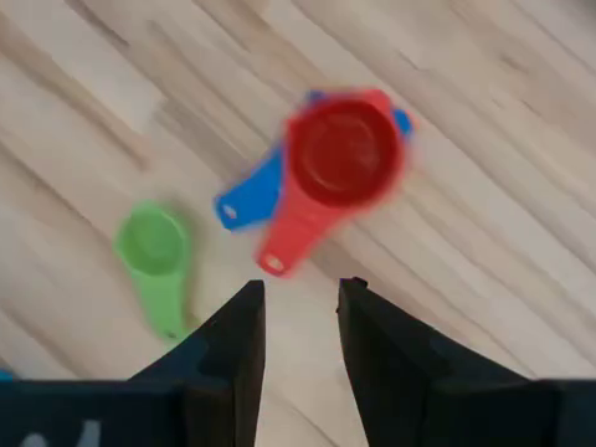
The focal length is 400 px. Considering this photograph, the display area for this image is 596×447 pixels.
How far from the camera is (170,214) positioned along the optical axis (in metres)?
0.314

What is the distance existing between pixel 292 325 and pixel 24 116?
0.306 m

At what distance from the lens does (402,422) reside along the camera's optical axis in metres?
0.069

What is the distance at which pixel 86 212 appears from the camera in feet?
1.158

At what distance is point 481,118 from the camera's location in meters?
0.312

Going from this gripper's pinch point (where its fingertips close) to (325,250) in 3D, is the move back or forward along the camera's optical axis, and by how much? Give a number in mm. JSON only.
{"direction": "forward", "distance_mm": 229}

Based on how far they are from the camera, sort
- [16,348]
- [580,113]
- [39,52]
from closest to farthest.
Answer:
1. [580,113]
2. [39,52]
3. [16,348]

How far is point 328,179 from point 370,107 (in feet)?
0.176

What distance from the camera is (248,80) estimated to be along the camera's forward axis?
32.2 cm

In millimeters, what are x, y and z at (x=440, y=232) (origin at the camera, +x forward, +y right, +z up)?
(328, 112, -7)

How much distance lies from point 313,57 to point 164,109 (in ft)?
0.426

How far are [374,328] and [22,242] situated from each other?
398 millimetres

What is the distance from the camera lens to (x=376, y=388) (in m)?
0.080

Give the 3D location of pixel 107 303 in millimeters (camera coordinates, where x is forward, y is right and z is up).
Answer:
(366, -180, -76)

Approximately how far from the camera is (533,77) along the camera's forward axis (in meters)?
0.304

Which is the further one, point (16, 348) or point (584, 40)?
point (16, 348)

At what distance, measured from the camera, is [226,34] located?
317 mm

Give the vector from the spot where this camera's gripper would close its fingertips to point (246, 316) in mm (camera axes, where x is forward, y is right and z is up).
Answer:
(-29, -13, 1)

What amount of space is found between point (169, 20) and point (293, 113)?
0.417ft

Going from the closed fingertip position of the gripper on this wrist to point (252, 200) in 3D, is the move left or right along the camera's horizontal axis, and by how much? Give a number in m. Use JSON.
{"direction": "left", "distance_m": 0.035}

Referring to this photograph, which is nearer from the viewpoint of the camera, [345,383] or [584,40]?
[584,40]

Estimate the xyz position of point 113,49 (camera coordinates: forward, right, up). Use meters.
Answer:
(0.327, -0.156, 0.147)

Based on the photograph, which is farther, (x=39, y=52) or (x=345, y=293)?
(x=39, y=52)

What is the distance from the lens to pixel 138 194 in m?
0.346

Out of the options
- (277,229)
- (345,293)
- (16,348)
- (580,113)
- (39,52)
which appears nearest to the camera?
(345,293)

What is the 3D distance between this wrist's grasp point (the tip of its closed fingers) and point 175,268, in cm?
24.0

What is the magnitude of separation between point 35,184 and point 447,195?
1.184ft
